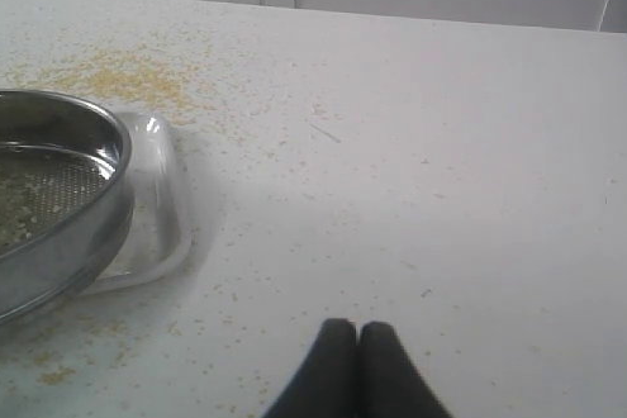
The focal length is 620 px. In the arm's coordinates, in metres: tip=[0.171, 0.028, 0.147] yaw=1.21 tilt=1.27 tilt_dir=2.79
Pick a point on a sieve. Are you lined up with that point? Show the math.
Sieve: pixel (82, 212)
Where the gripper would land, going straight down: below the image
Gap right in the image: about -0.137 m
Gap up in the image: about 0.167 m
Image right, in the arm's axes = (cos(yaw), sin(yaw)) = (cos(1.21), sin(1.21)) = (0.353, 0.936)
Image up, in the arm's axes = (-sin(yaw), cos(yaw)) = (-0.936, 0.353)
Move = gap right * image right + gap up * image up = -0.137 * (0.353, 0.936) + 0.167 * (-0.936, 0.353) = (-0.205, -0.069) m
New position = tip + move = (0.171, 0.028) + (-0.205, -0.069) = (-0.034, -0.041) m
Length of the move = sqrt((-0.205)^2 + (-0.069)^2) = 0.216 m
Lined up (within 0.02 m)? 0.216 >= 0.02, so no
